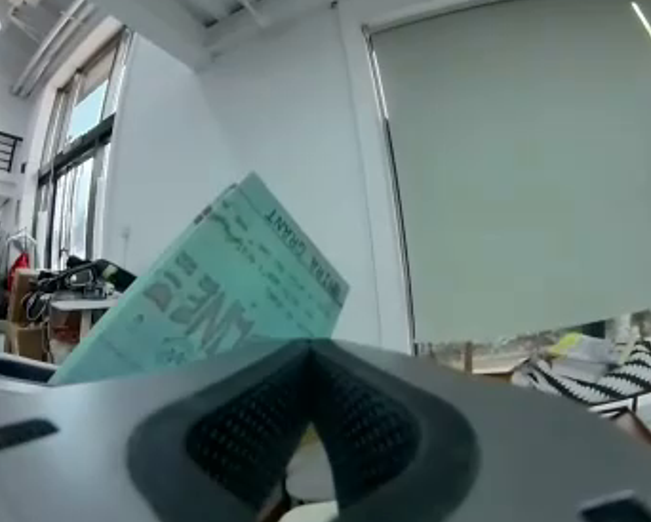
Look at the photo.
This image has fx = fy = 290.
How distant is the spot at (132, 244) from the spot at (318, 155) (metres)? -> 1.655 m
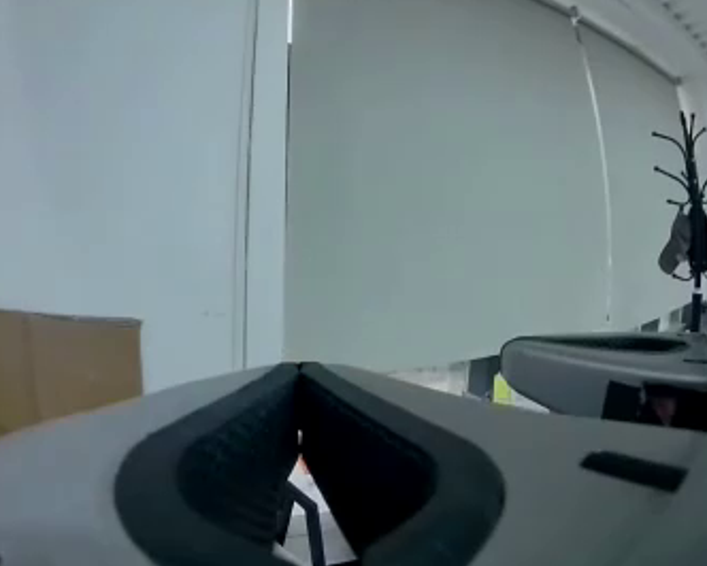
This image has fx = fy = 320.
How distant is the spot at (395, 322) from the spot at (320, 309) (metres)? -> 0.280 m
